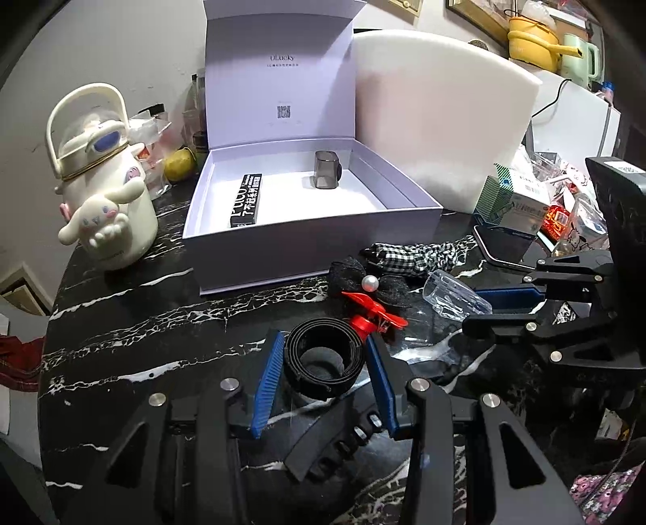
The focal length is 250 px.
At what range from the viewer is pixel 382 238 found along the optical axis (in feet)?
0.67

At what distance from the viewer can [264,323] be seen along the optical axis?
176 mm

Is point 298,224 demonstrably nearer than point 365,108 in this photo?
Yes

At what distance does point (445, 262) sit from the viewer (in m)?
0.20

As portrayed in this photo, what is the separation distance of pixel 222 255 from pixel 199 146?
9.95 inches

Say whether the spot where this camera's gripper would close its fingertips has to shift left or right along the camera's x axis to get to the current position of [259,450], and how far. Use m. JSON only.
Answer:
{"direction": "left", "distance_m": 0.035}

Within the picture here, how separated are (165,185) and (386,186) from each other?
336mm

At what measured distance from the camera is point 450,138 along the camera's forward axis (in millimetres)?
258

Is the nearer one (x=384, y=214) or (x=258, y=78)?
(x=384, y=214)

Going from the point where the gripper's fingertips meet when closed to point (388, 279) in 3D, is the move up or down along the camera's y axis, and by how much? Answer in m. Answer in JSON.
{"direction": "up", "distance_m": 0.030}

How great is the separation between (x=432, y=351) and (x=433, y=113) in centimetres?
28.3

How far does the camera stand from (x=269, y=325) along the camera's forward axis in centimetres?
17.5

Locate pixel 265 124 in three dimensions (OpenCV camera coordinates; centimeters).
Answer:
(-8.0, -21.0, 29.7)

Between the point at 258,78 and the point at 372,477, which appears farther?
the point at 258,78

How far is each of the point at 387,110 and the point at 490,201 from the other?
187 mm

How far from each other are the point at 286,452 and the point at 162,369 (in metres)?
0.10

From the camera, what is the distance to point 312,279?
0.21m

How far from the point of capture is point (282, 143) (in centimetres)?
31.9

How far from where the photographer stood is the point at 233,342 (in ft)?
0.53

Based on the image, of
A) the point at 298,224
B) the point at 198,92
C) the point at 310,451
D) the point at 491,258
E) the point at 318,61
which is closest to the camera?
the point at 310,451

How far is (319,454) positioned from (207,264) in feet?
0.49

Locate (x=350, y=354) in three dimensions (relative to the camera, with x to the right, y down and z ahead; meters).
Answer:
(0.014, 0.040, 0.119)

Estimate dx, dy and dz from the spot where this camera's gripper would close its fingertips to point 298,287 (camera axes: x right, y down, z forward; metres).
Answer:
(-0.019, -0.024, 0.072)

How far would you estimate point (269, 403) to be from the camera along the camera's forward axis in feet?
0.27

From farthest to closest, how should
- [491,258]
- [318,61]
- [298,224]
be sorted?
[318,61], [491,258], [298,224]

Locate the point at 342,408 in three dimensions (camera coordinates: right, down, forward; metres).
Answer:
(0.011, 0.073, 0.121)

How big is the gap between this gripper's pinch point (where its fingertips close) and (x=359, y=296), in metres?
0.04
